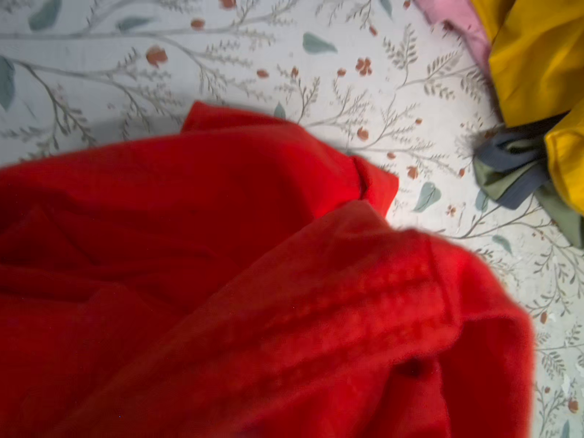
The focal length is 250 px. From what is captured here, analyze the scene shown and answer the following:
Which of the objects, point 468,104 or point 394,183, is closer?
point 394,183

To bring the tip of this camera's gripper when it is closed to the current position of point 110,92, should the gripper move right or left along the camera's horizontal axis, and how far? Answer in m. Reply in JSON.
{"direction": "left", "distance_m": 0.139}

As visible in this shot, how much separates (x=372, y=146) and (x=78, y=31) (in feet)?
0.782

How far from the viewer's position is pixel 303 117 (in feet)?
0.684

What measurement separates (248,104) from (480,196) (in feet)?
0.748

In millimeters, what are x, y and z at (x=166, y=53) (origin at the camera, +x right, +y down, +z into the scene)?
(-96, -120, 200)

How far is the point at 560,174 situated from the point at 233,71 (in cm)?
27.6

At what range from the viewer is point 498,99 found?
237 mm

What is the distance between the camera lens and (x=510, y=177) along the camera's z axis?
206 millimetres

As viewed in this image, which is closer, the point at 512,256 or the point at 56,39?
the point at 56,39

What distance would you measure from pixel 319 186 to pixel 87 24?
0.680ft

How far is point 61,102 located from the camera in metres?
0.187

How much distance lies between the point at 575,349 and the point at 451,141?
0.225 meters

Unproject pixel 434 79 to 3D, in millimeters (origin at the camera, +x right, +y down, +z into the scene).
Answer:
(139, -127, 229)

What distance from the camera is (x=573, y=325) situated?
220 mm

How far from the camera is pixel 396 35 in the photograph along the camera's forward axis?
0.229 metres

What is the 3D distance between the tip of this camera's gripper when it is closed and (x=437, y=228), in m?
0.179

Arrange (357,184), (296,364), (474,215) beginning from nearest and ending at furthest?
(296,364), (357,184), (474,215)

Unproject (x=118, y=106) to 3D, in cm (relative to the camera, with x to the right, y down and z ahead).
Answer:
(-12.6, -7.7, 19.1)

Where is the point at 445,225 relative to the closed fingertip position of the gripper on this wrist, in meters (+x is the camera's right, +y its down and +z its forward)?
(0.134, -0.045, 0.121)

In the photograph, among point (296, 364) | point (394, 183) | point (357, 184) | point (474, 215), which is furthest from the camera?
point (474, 215)

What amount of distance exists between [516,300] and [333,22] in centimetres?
29.6

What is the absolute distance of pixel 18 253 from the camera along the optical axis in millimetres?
145

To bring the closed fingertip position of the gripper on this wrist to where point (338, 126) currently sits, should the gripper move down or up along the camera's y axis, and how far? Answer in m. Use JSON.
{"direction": "up", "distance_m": 0.126}

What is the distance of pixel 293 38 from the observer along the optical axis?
21.4 centimetres

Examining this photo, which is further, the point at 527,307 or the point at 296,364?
the point at 527,307

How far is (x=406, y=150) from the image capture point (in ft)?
0.714
